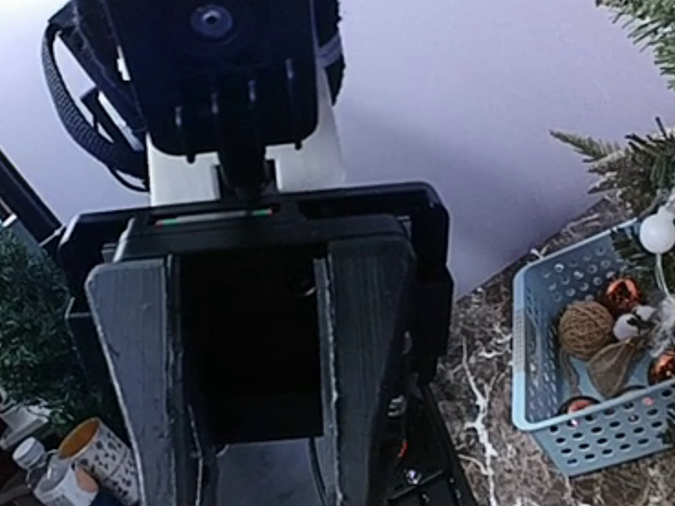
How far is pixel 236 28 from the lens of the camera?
10.4 cm

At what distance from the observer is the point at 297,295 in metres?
0.15

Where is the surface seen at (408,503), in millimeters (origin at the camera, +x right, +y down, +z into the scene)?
(71, 232, 551)

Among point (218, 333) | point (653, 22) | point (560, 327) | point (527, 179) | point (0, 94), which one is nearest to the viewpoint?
point (218, 333)

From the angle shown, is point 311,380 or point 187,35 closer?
point 187,35

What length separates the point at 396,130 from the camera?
2.439ft

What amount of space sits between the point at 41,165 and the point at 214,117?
68.1cm

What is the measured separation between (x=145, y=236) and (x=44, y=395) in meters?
0.67

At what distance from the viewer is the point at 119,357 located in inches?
4.83

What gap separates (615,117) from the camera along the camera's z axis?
30.51 inches

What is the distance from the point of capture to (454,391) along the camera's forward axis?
65.1 centimetres

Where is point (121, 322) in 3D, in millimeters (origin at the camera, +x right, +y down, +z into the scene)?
(-45, 15, 127)

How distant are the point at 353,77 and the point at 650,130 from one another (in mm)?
425

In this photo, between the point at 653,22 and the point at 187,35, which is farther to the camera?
the point at 653,22

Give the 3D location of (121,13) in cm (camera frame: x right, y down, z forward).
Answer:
(-3.6, -4.1, 9.6)

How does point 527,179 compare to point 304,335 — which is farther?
point 527,179

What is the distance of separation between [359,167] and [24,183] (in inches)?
16.39

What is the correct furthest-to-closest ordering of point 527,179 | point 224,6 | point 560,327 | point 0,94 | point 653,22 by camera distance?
point 527,179
point 0,94
point 560,327
point 653,22
point 224,6

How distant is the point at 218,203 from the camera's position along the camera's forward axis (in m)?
0.16

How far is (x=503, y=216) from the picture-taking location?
2.625 ft

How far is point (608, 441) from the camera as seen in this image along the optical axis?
0.43 metres

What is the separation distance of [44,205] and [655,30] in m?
0.70

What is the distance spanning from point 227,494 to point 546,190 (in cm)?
55.7
